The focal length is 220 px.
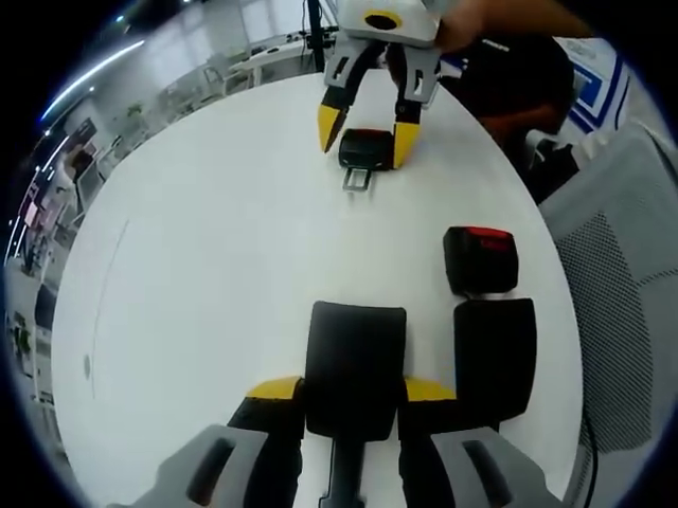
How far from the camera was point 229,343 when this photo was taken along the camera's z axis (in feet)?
0.457

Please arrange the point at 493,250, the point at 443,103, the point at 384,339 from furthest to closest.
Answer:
the point at 443,103
the point at 493,250
the point at 384,339

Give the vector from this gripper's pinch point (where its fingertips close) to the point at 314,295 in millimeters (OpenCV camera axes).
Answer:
(-27, -40, 36)

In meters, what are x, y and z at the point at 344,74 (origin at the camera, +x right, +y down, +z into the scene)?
(-0.003, -0.179, 0.151)

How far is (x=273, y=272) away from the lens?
0.161 m

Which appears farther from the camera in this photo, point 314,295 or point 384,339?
point 314,295

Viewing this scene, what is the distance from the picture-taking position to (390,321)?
0.346ft

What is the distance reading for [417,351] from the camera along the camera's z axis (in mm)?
131

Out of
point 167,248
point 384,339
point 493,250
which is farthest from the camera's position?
point 167,248

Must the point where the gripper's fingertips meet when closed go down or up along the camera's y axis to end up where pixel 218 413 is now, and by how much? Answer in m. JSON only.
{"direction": "down", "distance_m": 0.044}

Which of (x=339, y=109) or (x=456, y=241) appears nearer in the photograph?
(x=456, y=241)

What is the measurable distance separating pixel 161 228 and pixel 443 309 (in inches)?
11.88

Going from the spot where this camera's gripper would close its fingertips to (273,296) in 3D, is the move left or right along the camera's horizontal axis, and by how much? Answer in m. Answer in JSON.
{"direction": "left", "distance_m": 0.056}

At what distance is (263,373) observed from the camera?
0.130 metres

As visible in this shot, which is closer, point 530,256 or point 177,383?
point 177,383

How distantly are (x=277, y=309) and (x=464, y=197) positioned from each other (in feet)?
0.615

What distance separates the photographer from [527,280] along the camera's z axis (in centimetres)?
14.4

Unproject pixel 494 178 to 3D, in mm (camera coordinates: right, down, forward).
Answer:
(160, -99, 196)

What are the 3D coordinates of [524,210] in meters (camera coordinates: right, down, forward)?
(0.184, -0.061, 0.177)

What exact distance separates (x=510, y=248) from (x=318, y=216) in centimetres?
14.8

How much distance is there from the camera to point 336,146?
0.741 ft

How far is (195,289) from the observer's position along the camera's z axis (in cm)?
15.9

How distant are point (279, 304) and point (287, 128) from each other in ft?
0.791

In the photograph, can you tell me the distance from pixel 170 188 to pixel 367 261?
296 millimetres

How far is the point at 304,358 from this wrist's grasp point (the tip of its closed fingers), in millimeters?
37

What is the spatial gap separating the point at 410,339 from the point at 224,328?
131 millimetres

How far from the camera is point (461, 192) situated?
18.7cm
